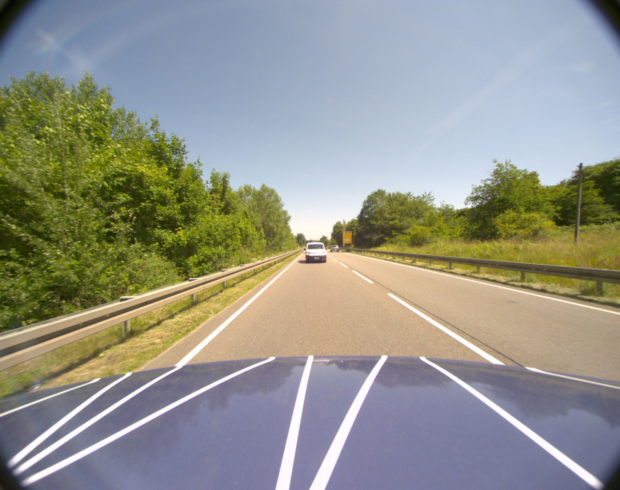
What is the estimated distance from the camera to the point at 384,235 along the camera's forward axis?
3767 cm

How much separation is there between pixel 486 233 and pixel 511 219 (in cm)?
263

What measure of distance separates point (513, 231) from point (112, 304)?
2564cm

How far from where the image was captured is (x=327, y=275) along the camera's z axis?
1132 centimetres

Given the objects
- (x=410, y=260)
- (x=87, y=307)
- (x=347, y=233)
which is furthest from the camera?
(x=347, y=233)

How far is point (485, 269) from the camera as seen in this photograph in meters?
9.38

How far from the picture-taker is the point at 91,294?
17.2 ft

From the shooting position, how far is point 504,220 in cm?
1988

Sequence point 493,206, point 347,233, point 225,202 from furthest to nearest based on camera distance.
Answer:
point 347,233 > point 493,206 > point 225,202

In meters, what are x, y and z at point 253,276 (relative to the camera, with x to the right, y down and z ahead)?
(-2.99, 1.51, 11.35)

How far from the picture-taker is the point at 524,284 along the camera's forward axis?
24.5 feet

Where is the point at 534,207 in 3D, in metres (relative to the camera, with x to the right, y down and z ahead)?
(19.65, -3.55, 19.19)

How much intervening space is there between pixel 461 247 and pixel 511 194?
11520 millimetres

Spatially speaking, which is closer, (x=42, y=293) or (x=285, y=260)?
(x=42, y=293)

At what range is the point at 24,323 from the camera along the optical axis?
15.1 ft

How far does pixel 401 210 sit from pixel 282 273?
33.6m

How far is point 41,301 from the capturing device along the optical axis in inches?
181

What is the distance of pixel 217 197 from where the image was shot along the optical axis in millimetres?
14138

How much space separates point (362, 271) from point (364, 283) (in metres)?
3.88

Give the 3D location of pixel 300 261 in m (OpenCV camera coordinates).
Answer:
(-1.12, 1.42, 21.98)

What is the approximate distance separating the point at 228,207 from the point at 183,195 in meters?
5.26

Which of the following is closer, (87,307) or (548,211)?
(87,307)

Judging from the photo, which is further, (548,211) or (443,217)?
(443,217)
